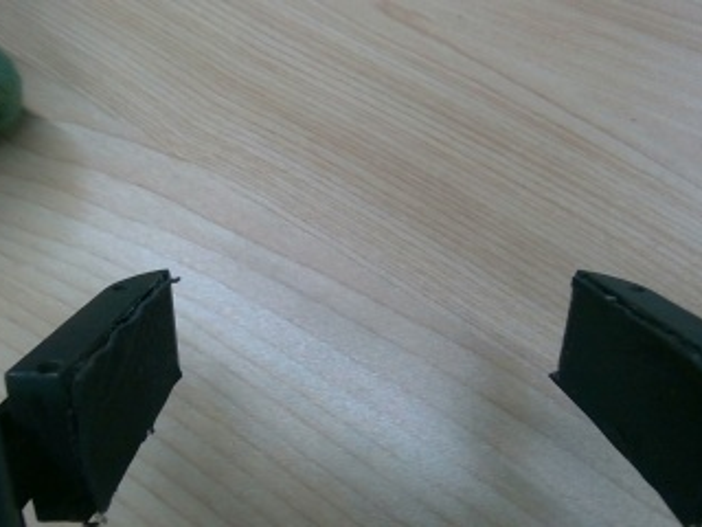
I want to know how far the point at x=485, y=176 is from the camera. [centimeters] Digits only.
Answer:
14.6
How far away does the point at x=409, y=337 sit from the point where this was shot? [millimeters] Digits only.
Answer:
124
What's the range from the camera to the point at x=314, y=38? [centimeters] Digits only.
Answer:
16.7
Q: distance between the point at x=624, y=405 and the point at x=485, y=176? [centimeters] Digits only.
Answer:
8.3
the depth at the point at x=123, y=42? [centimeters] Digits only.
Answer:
16.3
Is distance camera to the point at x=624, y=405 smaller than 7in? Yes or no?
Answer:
yes
